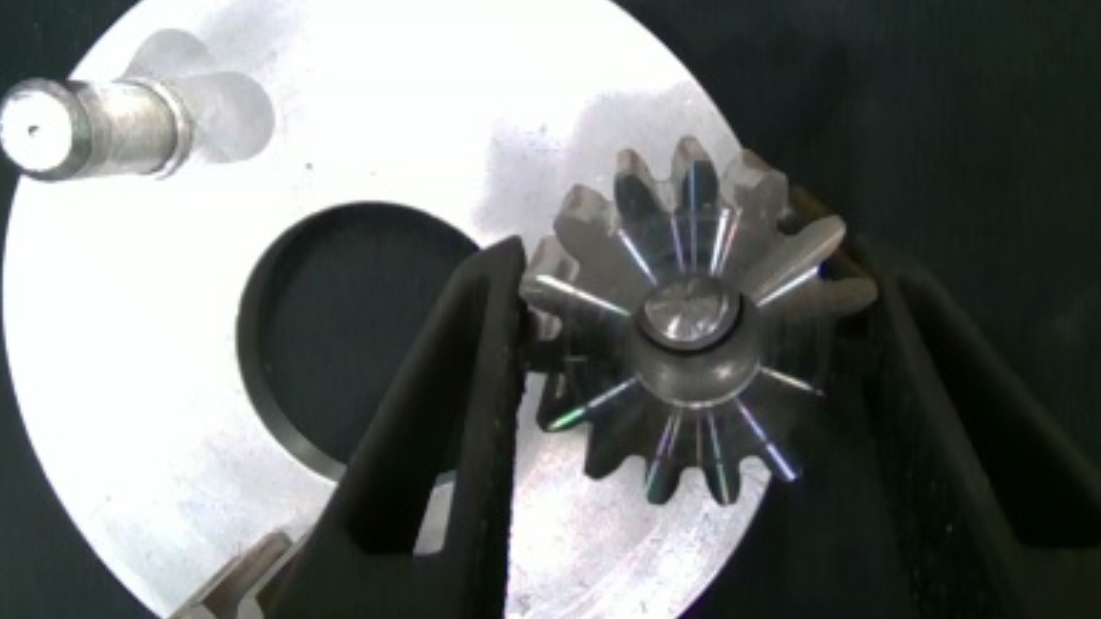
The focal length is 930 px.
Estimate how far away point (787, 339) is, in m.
0.107
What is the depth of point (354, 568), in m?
0.074
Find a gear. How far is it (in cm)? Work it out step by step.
Pixel: (683, 299)
Edges: (621, 463), (756, 159)
Apparent span = √((756 − 621)² + (463 − 159)²) = 333 px
True span ≈ 3.9 cm
Depth = focal length × true span / apparent span = 930 × 3.9 / 333 = 10.9 cm
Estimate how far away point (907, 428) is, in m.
0.096
